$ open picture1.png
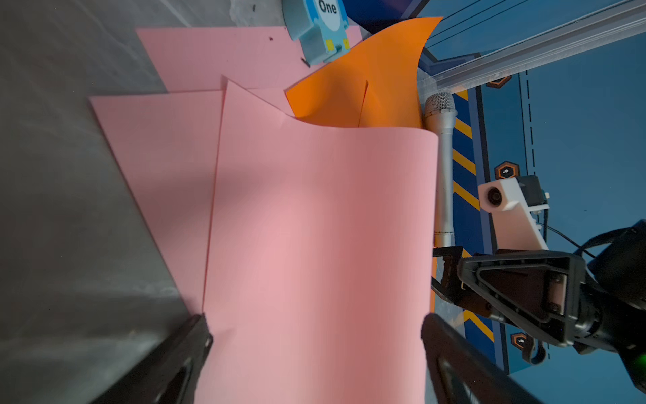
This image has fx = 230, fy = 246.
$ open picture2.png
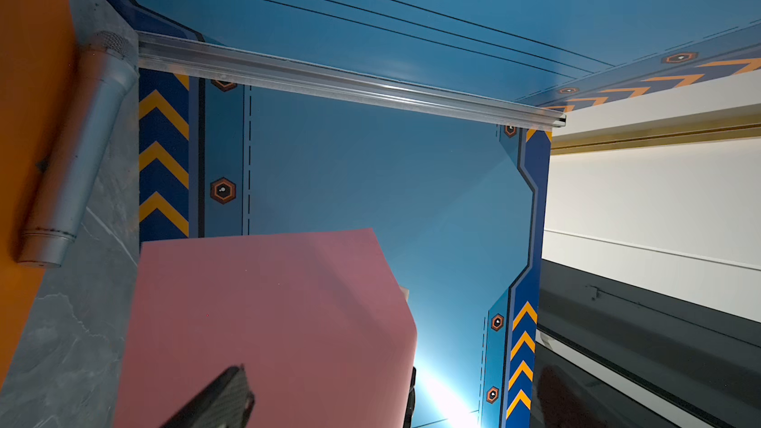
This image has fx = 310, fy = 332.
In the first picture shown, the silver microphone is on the right.
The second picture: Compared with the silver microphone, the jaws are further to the right in the image.
